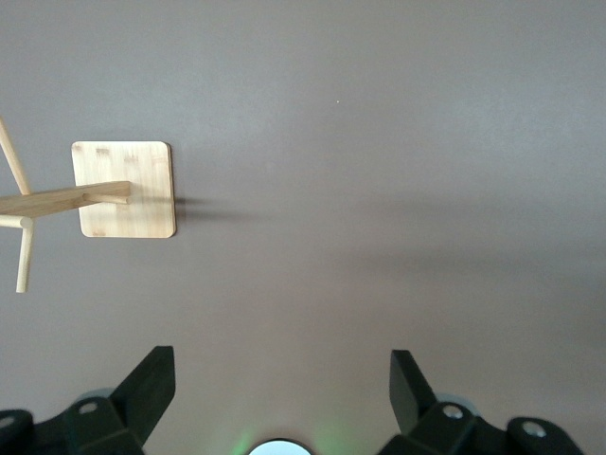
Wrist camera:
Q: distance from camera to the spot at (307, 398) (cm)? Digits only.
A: 69.6
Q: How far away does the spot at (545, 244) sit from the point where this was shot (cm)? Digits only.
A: 62.6
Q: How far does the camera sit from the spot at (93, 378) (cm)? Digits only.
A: 69.6
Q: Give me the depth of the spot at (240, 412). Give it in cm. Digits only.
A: 70.5
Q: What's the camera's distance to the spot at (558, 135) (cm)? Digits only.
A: 58.9
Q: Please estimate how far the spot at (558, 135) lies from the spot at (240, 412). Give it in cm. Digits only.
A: 74.6
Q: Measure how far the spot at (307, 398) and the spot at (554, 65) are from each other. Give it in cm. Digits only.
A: 70.5
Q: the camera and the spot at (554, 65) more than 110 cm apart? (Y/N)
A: N
